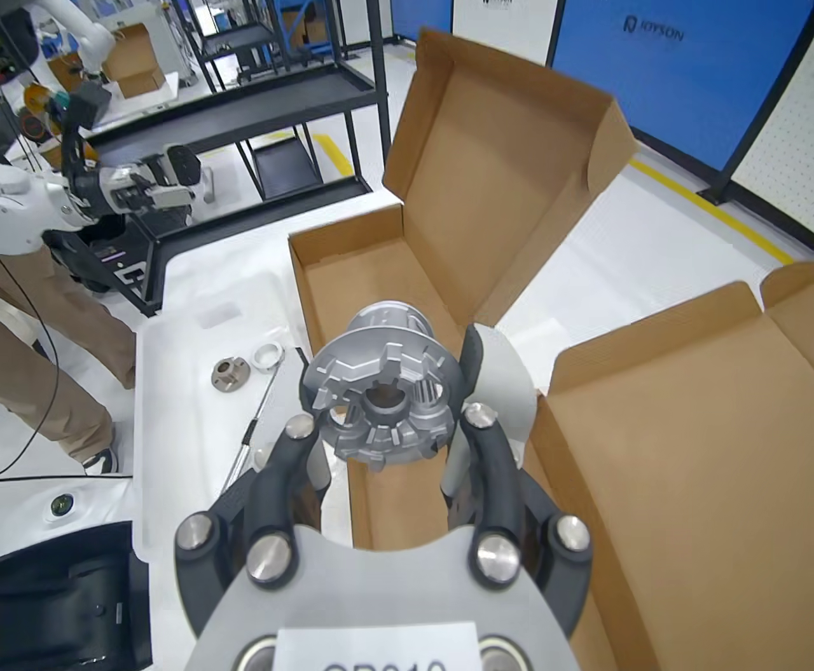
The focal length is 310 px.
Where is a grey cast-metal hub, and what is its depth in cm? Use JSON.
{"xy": [397, 362], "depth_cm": 9.9}
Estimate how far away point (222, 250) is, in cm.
59.0
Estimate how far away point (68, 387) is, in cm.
84.6
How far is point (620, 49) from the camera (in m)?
1.442
